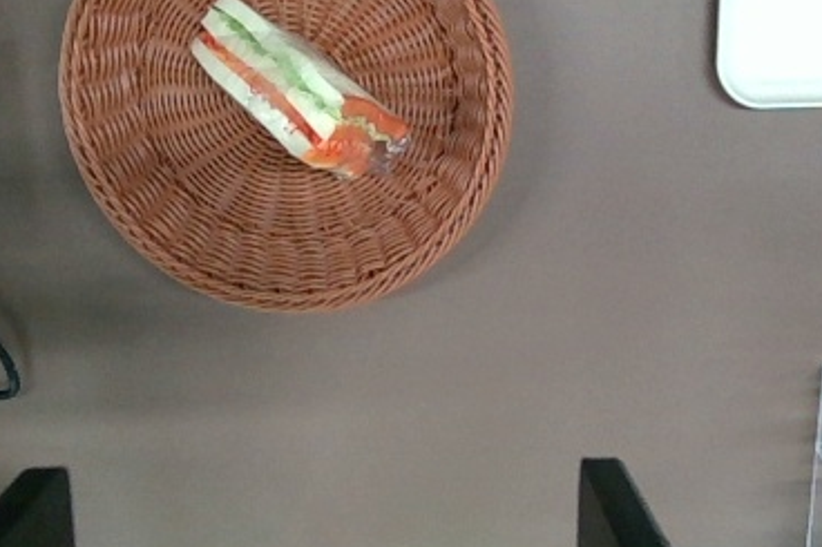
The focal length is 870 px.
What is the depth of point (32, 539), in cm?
12.5
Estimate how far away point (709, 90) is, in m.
0.612
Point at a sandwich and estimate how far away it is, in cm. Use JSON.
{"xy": [295, 90], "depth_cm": 50.8}
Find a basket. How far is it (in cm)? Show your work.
Pixel: (150, 195)
Edge pixels: (59, 87), (512, 87)
Size in the image = 512 - 59 = 453 px
Real size ~ 29.3 cm
Distance from the camera = focal length * real size / size in the image = 870 * 29.3 / 453 = 56.3 cm
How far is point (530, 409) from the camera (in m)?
0.673
